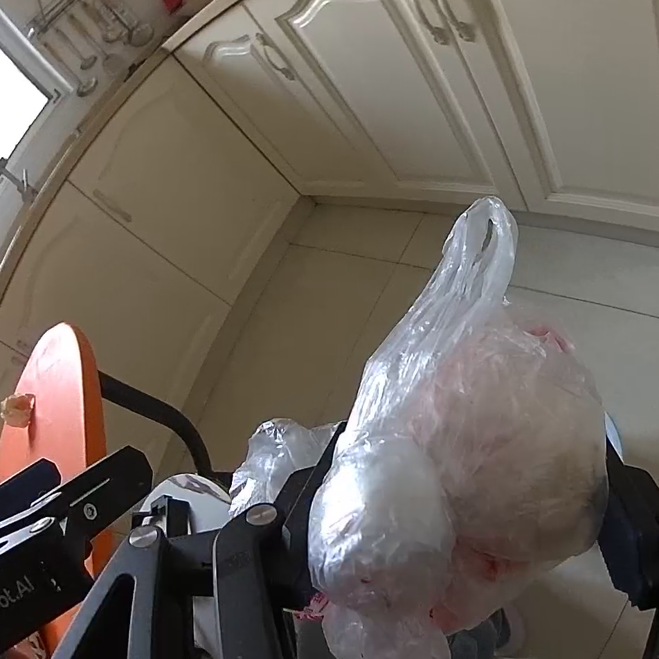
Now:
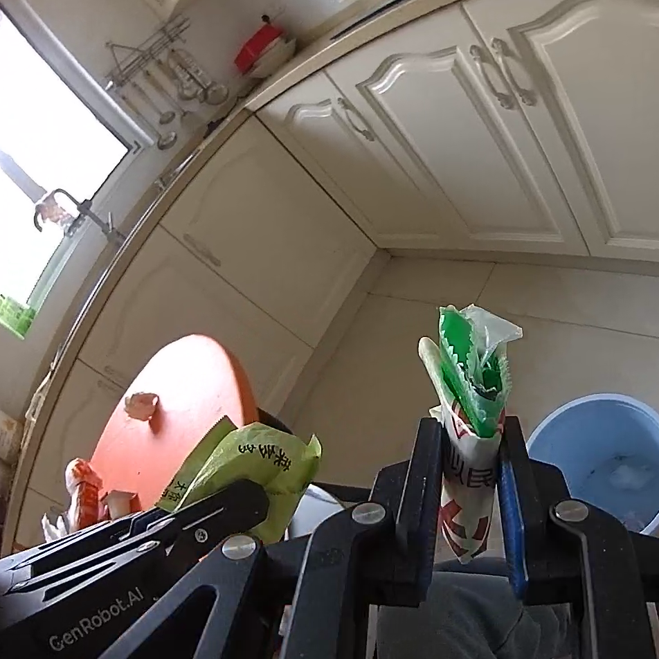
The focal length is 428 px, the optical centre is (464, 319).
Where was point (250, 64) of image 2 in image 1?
[178, 1]
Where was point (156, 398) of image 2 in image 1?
[33, 400]
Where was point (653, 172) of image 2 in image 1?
[606, 124]
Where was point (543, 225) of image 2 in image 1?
[477, 175]
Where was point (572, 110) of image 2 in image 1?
[516, 48]
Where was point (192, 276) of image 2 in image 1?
[102, 234]
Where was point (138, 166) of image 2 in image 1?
[57, 116]
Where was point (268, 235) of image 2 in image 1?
[182, 185]
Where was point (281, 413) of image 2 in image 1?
[198, 376]
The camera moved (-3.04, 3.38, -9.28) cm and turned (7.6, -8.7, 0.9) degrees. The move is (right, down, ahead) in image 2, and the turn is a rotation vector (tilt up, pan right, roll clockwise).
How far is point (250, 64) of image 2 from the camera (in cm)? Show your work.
Same point in image 1: (178, 1)
Lens distortion: too large to triangulate
Depth by eye ≈ 138.5 cm
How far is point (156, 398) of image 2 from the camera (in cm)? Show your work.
Same point in image 1: (33, 400)
Lens distortion: too large to triangulate
Depth by eye ≈ 39.5 cm
